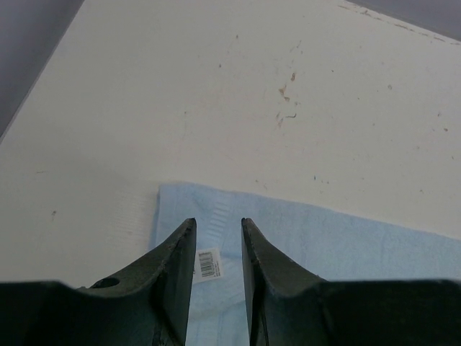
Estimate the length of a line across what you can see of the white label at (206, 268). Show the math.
Actual size ≈ 3.2 cm
Edge pixels: (203, 249), (208, 280)
Size in the image = sqrt((208 - 203)^2 + (280 - 249)^2) = 31 px
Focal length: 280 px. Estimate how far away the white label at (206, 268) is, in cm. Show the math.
Depth = focal length * actual size / size in the image = 280 * 3.2 / 31 = 28.9 cm
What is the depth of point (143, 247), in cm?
29.2
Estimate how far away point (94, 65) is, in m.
0.351
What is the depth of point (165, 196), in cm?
31.4
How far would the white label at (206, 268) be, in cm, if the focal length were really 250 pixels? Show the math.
Depth = focal length * actual size / size in the image = 250 * 3.2 / 31 = 25.8 cm
